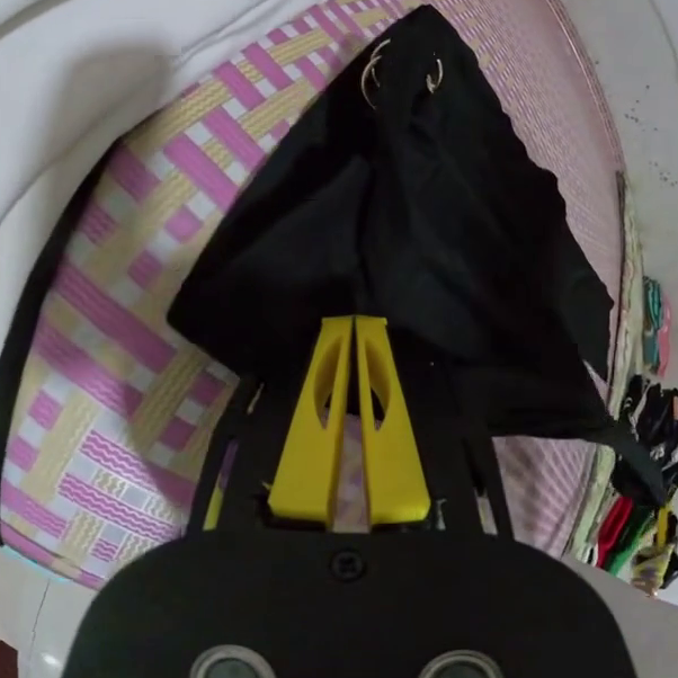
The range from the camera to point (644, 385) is 95 centimeters.
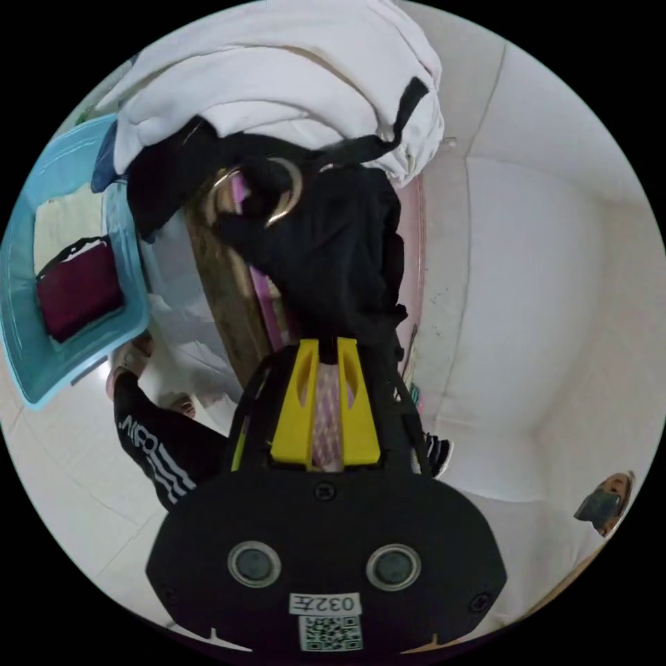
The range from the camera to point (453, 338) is 214 centimeters.
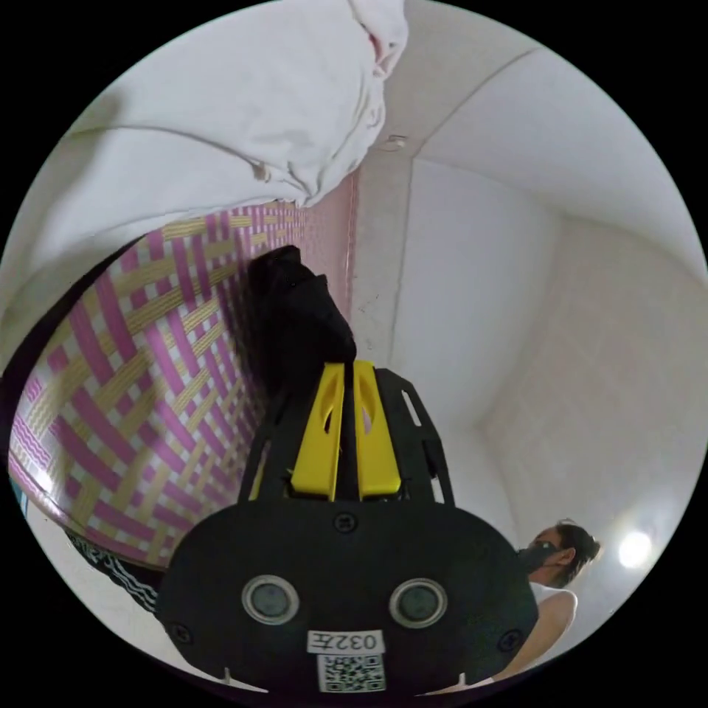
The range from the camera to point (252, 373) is 36 centimeters.
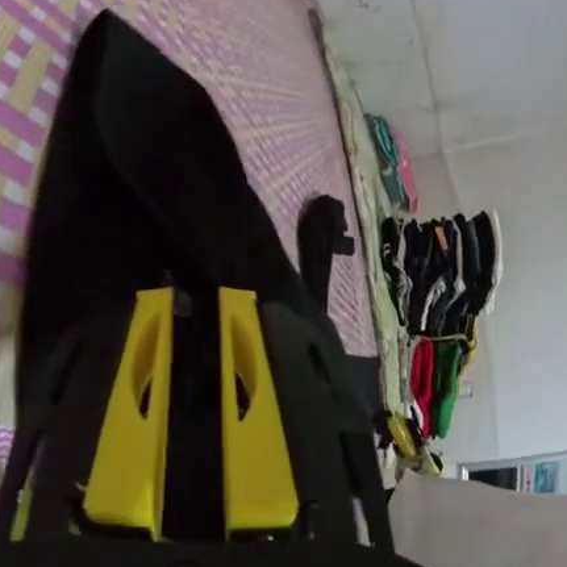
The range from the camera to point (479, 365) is 253 centimeters.
